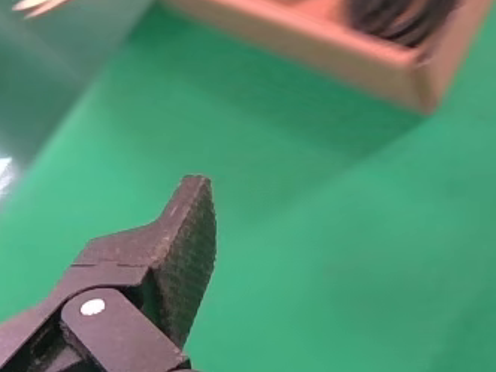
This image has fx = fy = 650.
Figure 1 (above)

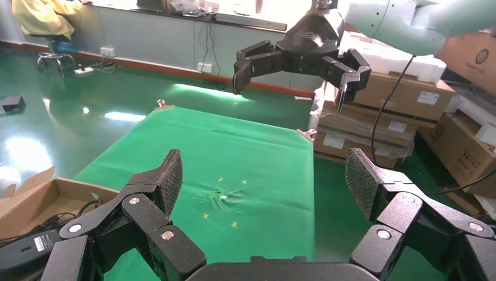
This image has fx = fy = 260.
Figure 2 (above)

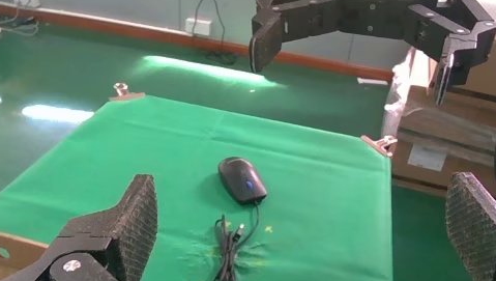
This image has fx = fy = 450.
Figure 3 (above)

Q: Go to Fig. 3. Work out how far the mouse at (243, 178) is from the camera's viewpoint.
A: about 0.724 m
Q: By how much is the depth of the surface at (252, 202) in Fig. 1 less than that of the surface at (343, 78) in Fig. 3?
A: 2.566 m
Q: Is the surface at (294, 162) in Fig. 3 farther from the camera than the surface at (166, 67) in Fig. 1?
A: yes
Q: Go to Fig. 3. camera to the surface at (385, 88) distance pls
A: about 2.822 m
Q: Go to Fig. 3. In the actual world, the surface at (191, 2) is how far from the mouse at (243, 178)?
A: about 2.552 m
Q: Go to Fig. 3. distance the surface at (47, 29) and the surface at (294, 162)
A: about 3.006 m
